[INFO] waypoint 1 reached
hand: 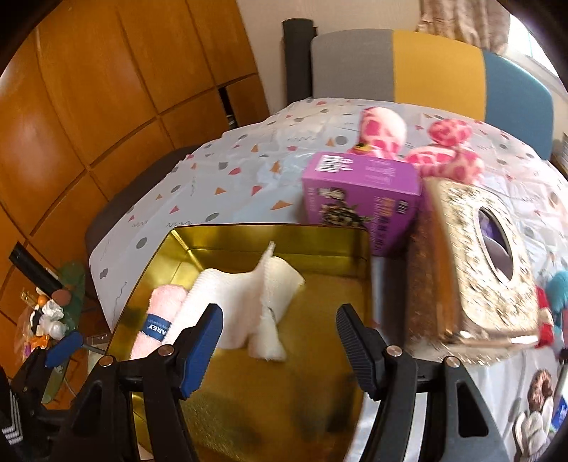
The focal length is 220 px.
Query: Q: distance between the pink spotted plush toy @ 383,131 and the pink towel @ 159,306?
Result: ~35.4 cm
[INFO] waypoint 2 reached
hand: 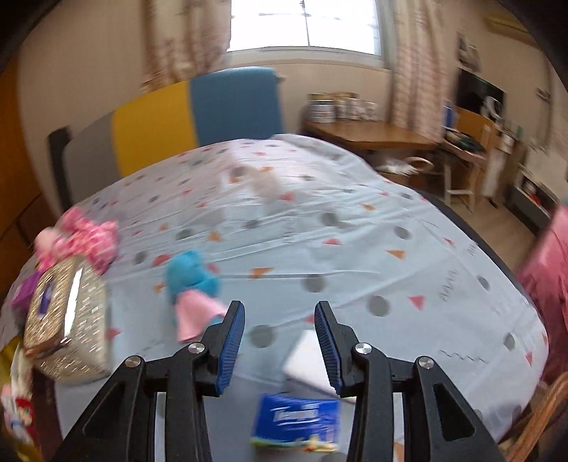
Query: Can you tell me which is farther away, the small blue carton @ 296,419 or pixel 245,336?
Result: Pixel 245,336 is farther.
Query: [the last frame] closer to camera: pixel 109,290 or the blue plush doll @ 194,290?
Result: The blue plush doll @ 194,290 is closer.
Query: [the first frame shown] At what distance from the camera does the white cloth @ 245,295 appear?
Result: The camera is 24.5 cm from the white cloth @ 245,295.
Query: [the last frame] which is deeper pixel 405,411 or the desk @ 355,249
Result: The desk @ 355,249.
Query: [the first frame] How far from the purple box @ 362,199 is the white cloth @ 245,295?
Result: I get 16.4 cm.
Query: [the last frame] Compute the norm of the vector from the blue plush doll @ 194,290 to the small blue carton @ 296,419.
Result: About 18.1 cm apart.
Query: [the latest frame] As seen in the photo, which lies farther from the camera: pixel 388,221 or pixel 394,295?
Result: I'd go with pixel 388,221.
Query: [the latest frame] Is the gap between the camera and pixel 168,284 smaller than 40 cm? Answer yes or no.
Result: yes
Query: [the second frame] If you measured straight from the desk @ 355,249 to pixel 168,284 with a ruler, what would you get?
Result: 27.5 cm or so.
